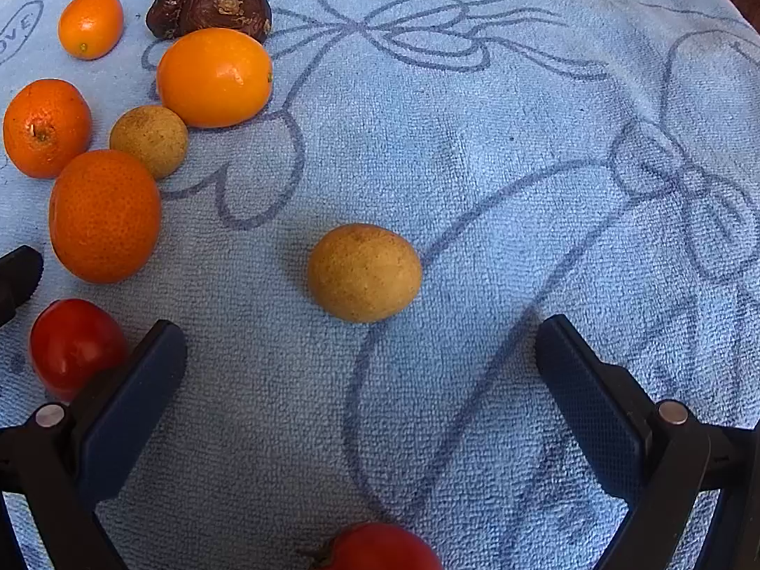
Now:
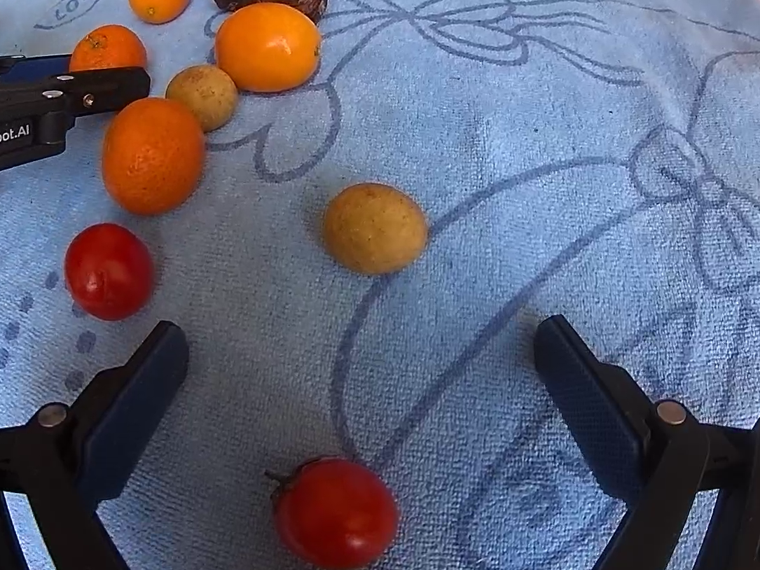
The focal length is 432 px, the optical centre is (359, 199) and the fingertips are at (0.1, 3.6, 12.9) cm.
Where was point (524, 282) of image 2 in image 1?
[525, 304]
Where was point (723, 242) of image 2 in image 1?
[712, 231]
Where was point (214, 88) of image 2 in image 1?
[162, 131]
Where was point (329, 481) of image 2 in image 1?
[364, 547]
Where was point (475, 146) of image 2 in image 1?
[453, 164]
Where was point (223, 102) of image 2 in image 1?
[173, 146]
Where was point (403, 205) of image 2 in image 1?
[396, 246]
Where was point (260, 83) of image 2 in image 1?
[212, 119]
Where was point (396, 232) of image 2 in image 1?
[393, 277]
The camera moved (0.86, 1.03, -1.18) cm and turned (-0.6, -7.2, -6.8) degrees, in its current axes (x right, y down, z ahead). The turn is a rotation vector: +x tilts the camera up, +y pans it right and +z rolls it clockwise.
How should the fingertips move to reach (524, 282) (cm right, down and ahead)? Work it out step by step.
In image 1: (525, 304)
Lens distortion: small
Without the rotation = (525, 304) rotated by (0.6, 7.2, 6.8) degrees = (576, 328)
Disparity in x = 576 - 524 = 52 px
Pixels from centre = 576 - 359 = 217 px
Depth = (focal length · move right - pixels from centre · move ahead) / disparity = (432 · 0.86 - 217 · (-1.18)) / 52 = (371.52 - (-256.06)) / 52 = 627.58 / 52 = 12.1 cm
Right of the camera ≈ 4.9 cm
Down from the camera ≈ 2.5 cm
From the fingertips = (right, down, depth) - fingertips = (4.9, 2.5, 12.1) - (0.1, 3.6, 12.9) = (4.8, -1.1, -0.8) cm
Is that point where the fingertips would close? maybe
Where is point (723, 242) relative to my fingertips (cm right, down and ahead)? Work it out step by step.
In image 1: (712, 231)
Lens distortion: large, but it has little effect on this depth
Without the rotation = (712, 231) rotated by (0.6, 7.2, 6.8) degrees = (806, 280)
Disparity in x = 806 - 723 = 83 px
Pixels from centre = 806 - 359 = 447 px
Depth = (focal length · move right - pixels from centre · move ahead) / disparity = (432 · 0.86 - 447 · (-1.18)) / 83 = (371.52 - (-527.46)) / 83 = 898.98 / 83 = 10.8 cm
Right of the camera ≈ 12.4 cm
Down from the camera ≈ 1.5 cm
From the fingertips = (right, down, depth) - fingertips = (12.4, 1.5, 10.8) - (0.1, 3.6, 12.9) = (12.3, -2.1, -2.1) cm
Is that point where the fingertips would close? no
